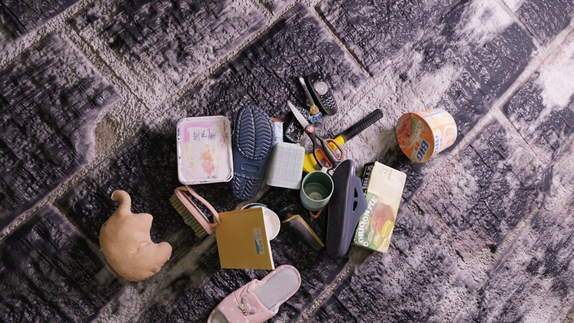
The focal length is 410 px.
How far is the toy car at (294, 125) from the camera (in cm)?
115.6
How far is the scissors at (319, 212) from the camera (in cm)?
117.6
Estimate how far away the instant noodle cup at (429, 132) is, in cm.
120.4
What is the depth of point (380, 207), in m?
1.136
